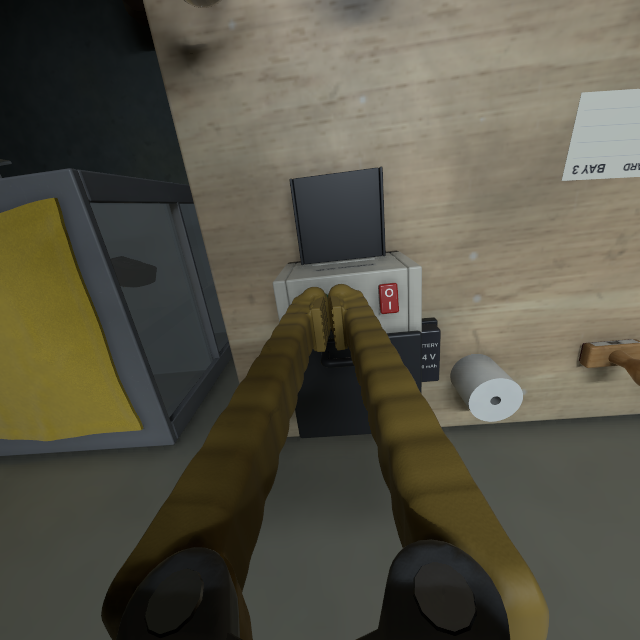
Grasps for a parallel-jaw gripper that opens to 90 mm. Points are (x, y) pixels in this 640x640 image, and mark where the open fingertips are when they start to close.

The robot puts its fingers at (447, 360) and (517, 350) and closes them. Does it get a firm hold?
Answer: No

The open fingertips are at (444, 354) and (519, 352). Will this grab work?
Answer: No

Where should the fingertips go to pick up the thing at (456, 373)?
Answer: [[454, 403], [512, 365]]

